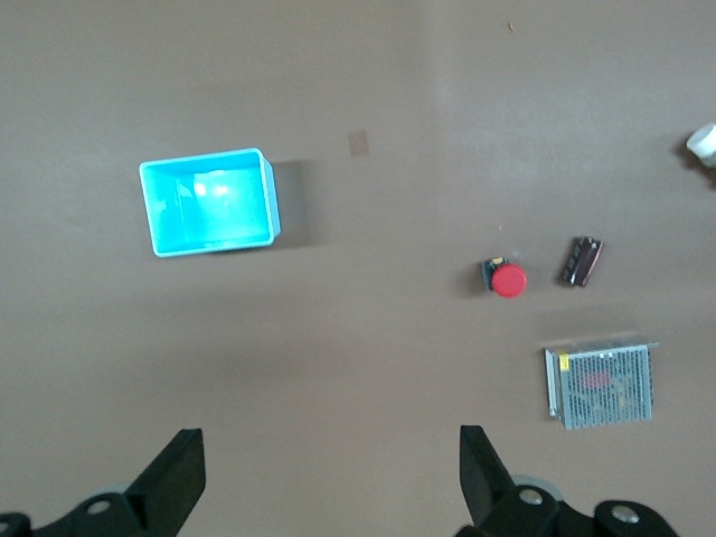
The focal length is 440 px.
Edge to edge, the red button at [508, 279] spans 4 cm.
